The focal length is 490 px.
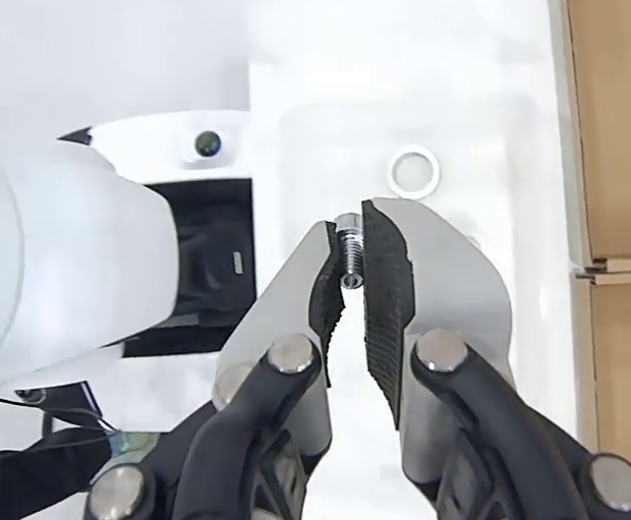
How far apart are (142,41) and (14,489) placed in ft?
3.622

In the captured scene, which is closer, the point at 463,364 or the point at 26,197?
the point at 463,364

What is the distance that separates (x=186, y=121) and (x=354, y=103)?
1.757 feet

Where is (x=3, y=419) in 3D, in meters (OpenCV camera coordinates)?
(-0.881, 0.451, 1.534)

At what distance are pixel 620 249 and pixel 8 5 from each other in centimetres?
183.4

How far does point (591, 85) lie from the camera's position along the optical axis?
0.391 m

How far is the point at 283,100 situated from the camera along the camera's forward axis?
491mm

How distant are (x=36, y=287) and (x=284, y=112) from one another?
25.6 centimetres

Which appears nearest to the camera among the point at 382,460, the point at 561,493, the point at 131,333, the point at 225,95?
the point at 561,493

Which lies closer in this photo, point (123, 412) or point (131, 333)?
point (131, 333)

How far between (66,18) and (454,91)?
1441 millimetres

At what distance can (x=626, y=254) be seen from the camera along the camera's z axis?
380mm

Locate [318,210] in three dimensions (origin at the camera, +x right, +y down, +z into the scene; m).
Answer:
(-0.002, -0.047, 0.477)

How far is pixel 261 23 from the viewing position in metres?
0.501

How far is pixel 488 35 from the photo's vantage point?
424 mm

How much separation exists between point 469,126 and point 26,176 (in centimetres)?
36.6

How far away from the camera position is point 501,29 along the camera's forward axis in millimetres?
419

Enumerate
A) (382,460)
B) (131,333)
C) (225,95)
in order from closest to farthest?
(382,460), (131,333), (225,95)

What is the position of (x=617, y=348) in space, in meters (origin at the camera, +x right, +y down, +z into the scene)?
(0.251, 0.078, 0.383)

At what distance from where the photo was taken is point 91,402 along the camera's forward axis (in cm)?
97.9

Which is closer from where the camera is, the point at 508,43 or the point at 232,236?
the point at 508,43

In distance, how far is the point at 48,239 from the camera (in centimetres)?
41.3

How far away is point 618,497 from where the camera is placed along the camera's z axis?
0.064 metres
